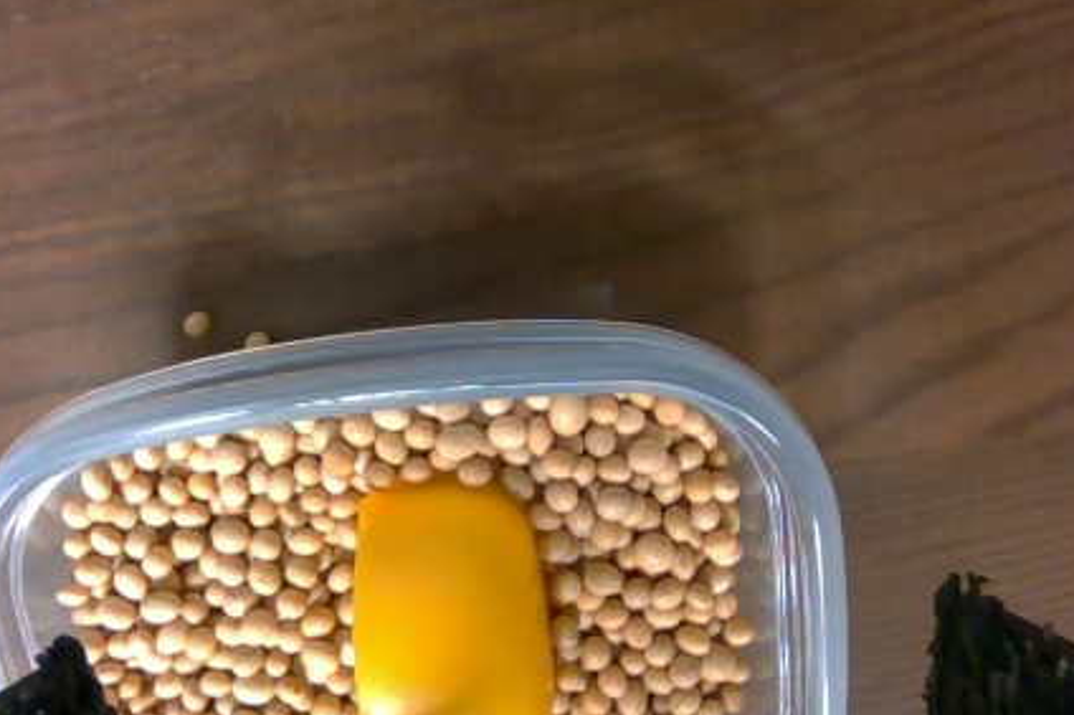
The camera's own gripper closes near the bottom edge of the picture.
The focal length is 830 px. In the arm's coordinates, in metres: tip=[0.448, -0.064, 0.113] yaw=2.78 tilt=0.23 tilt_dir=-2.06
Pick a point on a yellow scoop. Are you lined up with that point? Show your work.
Yellow scoop: at (454, 652)
Where the gripper would land: (480, 512)
Offset right in the picture ≈ -0.004 m
Offset up in the picture ≈ -0.025 m
Picture right, in the arm's axes = (cos(yaw), sin(yaw)) = (cos(2.78), sin(2.78)) = (-0.935, 0.354)
Picture up, in the arm's axes = (-sin(yaw), cos(yaw)) = (-0.354, -0.935)
Move = offset right · picture right + offset up · picture up = -0.004 · (-0.935, 0.354) + (-0.025) · (-0.354, -0.935) = (0.013, 0.022) m
Goal = tip + move = (0.448, -0.064) + (0.013, 0.022) = (0.461, -0.042) m
Distance to move = √(0.013² + 0.022²) = 0.026 m
Lined up (within 0.02 m)? 0.026 ≥ 0.02, so no
